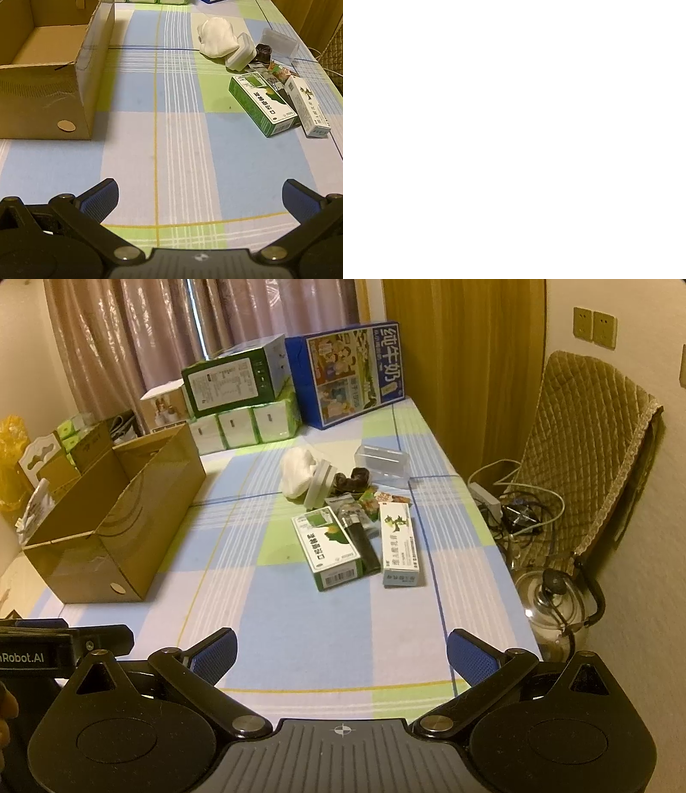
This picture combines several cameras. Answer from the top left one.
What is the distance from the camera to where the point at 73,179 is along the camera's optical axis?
0.303 m

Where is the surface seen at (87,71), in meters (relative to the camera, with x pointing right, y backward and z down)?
(-0.108, -0.297, -0.083)

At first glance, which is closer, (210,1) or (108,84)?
(108,84)

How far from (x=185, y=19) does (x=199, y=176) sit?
427 mm

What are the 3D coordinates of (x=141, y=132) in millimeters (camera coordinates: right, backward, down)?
(-44, -359, -10)

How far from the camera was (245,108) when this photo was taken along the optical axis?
396 mm

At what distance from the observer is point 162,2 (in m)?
0.613

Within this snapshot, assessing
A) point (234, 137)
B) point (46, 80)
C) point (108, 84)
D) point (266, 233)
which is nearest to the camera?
point (46, 80)

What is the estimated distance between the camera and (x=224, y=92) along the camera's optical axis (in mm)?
424

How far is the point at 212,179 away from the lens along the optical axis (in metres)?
0.318

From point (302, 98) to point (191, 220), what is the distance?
27.8cm

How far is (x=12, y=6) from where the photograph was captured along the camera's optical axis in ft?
1.259

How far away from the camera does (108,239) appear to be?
7.1 cm

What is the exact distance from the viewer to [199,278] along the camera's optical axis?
0.175ft

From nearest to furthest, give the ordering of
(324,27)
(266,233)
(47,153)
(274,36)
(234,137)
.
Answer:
1. (266,233)
2. (47,153)
3. (234,137)
4. (274,36)
5. (324,27)

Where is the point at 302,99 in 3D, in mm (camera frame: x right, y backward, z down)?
(222, -382, -67)

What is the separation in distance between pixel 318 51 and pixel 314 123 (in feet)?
3.060

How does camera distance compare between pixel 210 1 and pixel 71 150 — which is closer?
pixel 71 150

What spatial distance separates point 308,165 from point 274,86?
146 mm

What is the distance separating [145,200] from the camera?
296 millimetres

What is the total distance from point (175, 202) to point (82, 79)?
7.15 inches

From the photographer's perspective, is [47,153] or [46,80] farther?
[47,153]

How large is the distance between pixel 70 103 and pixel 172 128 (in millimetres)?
151
